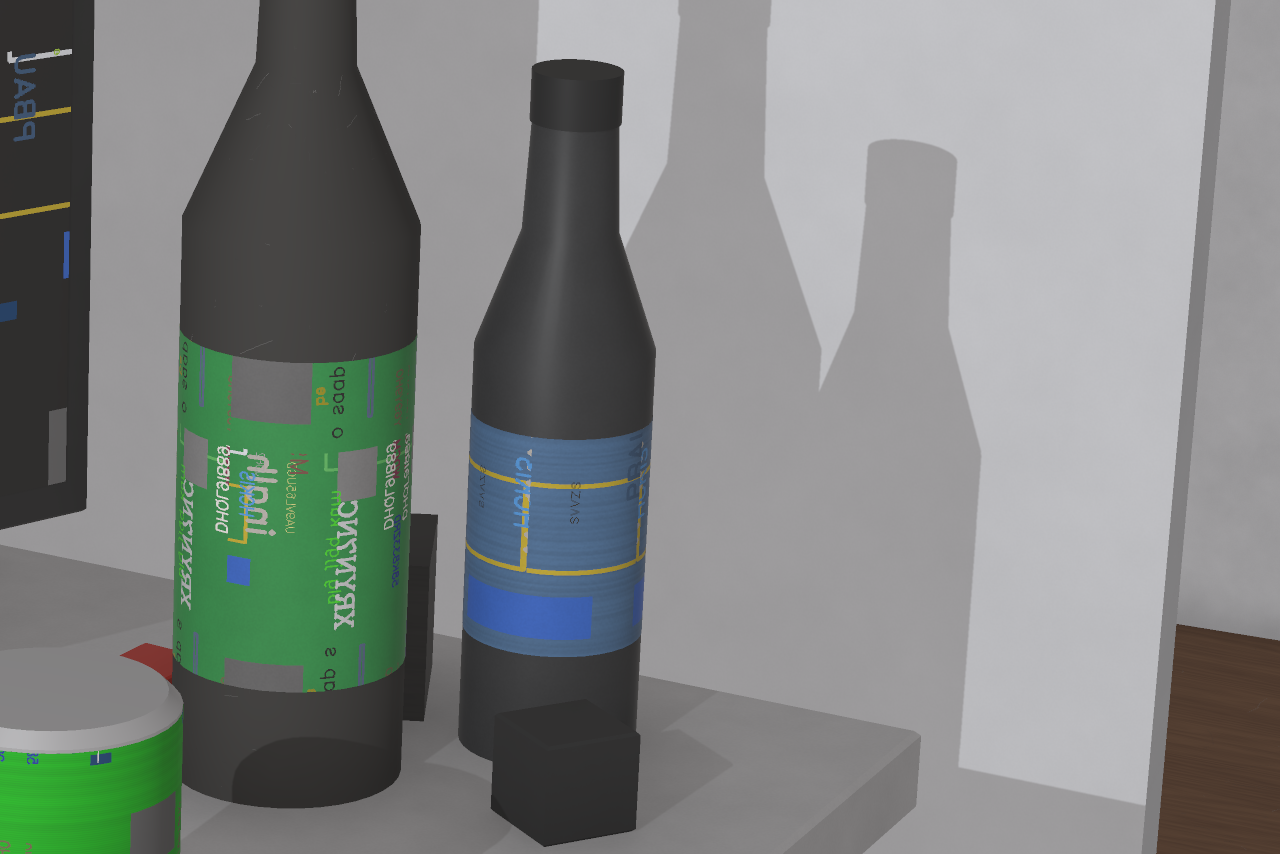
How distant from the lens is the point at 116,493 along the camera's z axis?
80.35 inches

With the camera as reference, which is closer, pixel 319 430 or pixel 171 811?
pixel 171 811

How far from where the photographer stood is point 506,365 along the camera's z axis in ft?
5.095

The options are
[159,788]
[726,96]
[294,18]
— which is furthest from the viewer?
[726,96]

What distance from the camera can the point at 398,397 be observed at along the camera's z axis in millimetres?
1524

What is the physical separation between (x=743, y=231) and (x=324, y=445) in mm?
411

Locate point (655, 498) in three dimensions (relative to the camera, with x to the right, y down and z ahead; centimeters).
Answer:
(0.6, 2.9, 193.3)

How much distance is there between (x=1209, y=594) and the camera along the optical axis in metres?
3.832

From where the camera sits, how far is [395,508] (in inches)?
60.45

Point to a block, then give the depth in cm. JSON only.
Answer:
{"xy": [565, 772], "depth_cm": 151.9}

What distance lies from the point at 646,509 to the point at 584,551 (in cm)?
3.1

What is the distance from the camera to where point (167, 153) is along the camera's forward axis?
1.987 metres

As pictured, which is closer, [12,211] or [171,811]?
[171,811]

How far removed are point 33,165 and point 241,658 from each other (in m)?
0.171

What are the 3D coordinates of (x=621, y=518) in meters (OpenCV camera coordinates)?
(-0.006, 0.030, 1.571)

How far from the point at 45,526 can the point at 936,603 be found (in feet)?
1.344

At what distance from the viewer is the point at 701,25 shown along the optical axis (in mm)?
1871

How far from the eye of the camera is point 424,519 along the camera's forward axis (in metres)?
1.656
